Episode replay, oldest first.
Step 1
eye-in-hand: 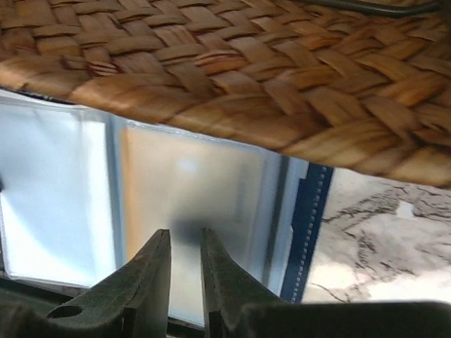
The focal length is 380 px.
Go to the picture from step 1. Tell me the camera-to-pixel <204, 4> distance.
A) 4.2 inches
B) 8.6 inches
A
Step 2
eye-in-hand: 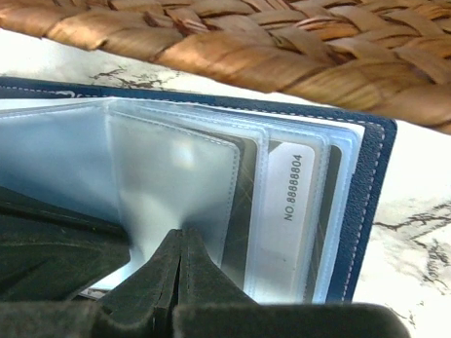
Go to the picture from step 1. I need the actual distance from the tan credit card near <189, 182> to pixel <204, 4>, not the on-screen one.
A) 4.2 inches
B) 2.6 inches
B
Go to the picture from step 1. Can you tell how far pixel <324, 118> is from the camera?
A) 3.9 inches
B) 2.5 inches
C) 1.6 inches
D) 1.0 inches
B
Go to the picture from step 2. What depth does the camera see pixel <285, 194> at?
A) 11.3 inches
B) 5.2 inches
B
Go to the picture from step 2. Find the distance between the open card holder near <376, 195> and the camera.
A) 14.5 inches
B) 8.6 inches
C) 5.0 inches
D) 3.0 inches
C
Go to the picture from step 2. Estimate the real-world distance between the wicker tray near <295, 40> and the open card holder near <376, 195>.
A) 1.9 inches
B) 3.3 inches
B
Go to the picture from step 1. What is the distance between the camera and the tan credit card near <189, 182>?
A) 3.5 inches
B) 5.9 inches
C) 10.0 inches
B
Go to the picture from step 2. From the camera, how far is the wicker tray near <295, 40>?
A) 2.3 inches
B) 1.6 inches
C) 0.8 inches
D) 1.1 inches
A
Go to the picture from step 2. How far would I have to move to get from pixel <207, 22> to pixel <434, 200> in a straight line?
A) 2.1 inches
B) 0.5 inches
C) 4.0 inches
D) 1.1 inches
C
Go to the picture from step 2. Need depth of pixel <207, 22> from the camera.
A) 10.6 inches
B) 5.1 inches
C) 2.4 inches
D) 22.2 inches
C
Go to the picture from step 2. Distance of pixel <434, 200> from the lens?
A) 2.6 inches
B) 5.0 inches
B
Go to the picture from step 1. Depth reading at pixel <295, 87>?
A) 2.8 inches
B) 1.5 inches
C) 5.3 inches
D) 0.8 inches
A
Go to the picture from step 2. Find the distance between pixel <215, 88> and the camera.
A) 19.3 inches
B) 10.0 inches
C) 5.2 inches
C
